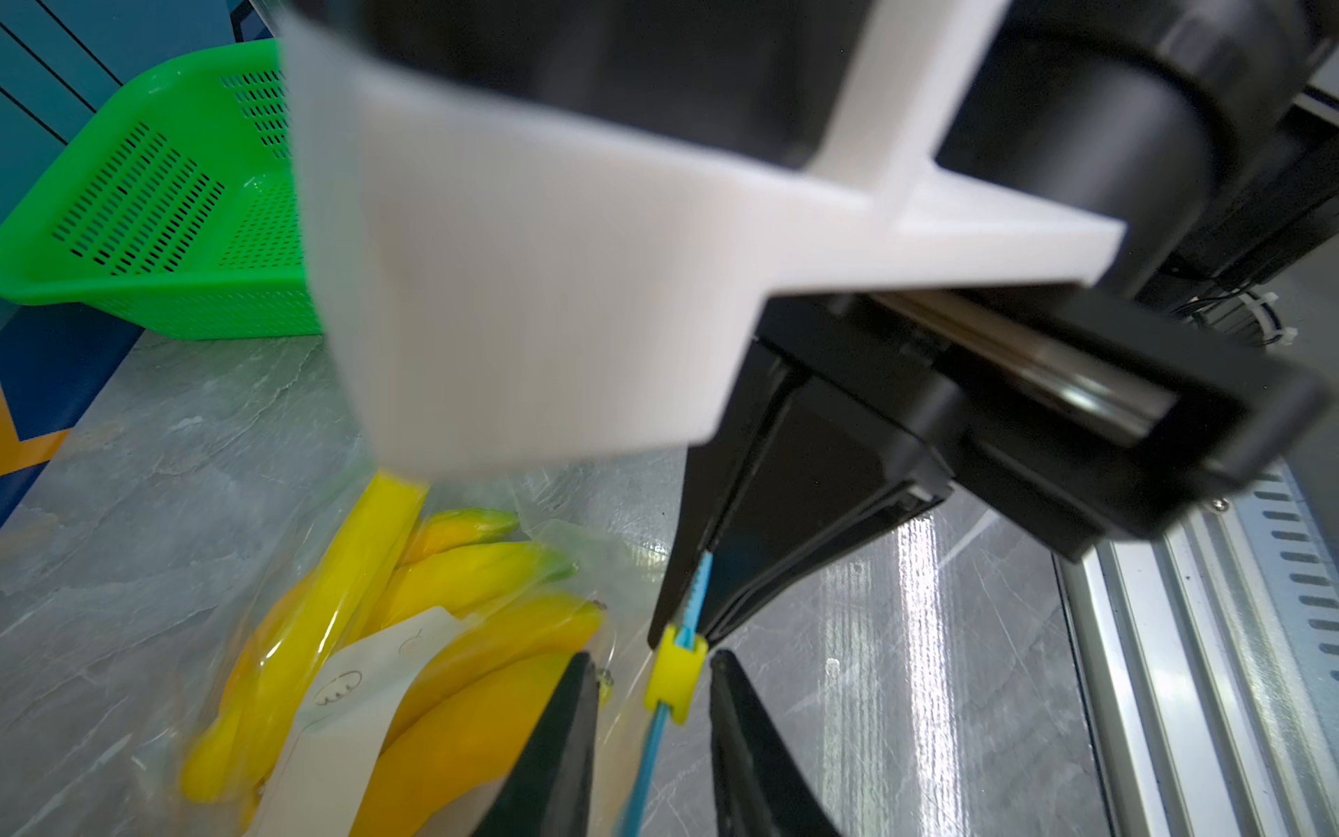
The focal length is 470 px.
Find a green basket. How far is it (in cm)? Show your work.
Location: (150, 228)
Endpoints: (125, 85), (163, 333)
Apparent size = √((163 − 125)² + (333 − 85)²) = 251 px
True size ≈ 21.3 cm
Depth = focal length × true size ÷ apparent size = 470 × 21.3 ÷ 251 = 39.9 cm
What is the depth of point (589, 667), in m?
0.088
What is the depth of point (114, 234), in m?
0.375
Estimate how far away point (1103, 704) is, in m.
0.238
